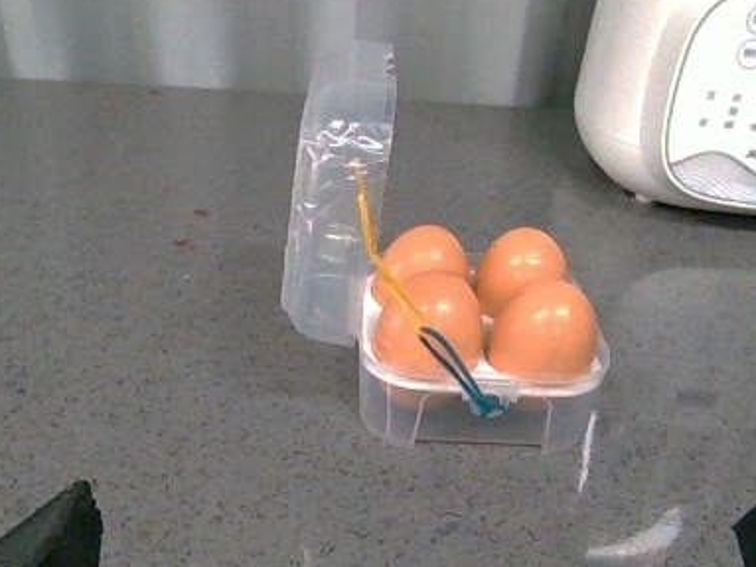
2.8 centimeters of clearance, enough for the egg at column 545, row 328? No.
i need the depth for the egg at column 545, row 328 Roughly 299 millimeters.
